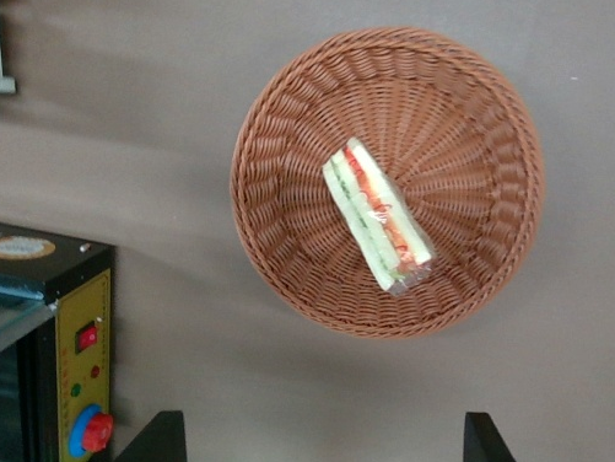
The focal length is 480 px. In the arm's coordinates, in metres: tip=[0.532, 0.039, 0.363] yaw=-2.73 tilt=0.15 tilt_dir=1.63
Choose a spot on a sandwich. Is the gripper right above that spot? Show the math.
Sandwich: pixel (378, 214)
Going straight down, the gripper lands at: (364, 234)
Error right in the image ≈ 0.012 m
Error up in the image ≈ 0.019 m
Image right, in the arm's axes = (cos(yaw), sin(yaw)) = (cos(-2.73), sin(-2.73)) = (-0.916, -0.400)
Image up, in the arm's axes = (-sin(yaw), cos(yaw)) = (0.400, -0.916)
Move = error right × image right + error up × image up = 0.012 × (-0.916, -0.400) + 0.019 × (0.400, -0.916) = (-0.003, -0.022) m
Target = tip + move = (0.532, 0.039) + (-0.003, -0.022) = (0.529, 0.017) m
Distance to move = √((-0.003)² + (-0.022)²) = 0.022 m
Lined up (within 0.02 m)? 0.022 ≥ 0.02, so no
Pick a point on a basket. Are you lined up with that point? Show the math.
Basket: pixel (459, 125)
Going straight down, the gripper lands at: (364, 234)
Error right in the image ≈ 0.091 m
Error up in the image ≈ 0.090 m
Image right, in the arm's axes = (cos(yaw), sin(yaw)) = (cos(-2.73), sin(-2.73)) = (-0.916, -0.400)
Image up, in the arm's axes = (-sin(yaw), cos(yaw)) = (0.400, -0.916)
Move = error right × image right + error up × image up = 0.091 × (-0.916, -0.400) + 0.090 × (0.400, -0.916) = (-0.047, -0.119) m
Target = tip + move = (0.532, 0.039) + (-0.047, -0.119) = (0.485, -0.080) m
Distance to move = √((-0.047)² + (-0.119)²) = 0.128 m
Lined up (within 0.02 m)? 0.128 ≥ 0.02, so no
